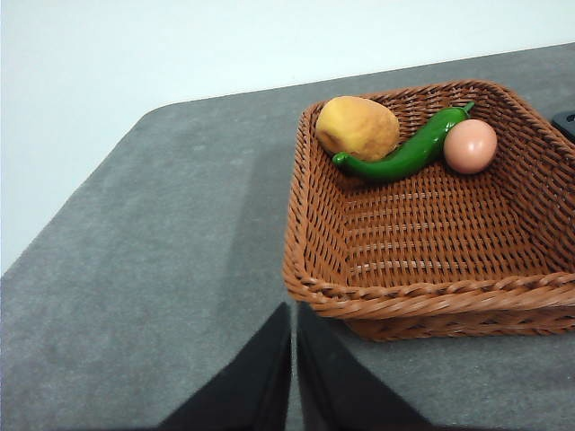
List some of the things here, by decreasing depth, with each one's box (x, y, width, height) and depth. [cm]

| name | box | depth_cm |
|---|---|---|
| green chili pepper | [332, 101, 142, 80] | 37.4 |
| yellow potato | [316, 96, 83, 66] | 34.7 |
| brown egg | [444, 119, 53, 55] | 34.5 |
| brown wicker basket | [283, 80, 292, 260] | 29.3 |

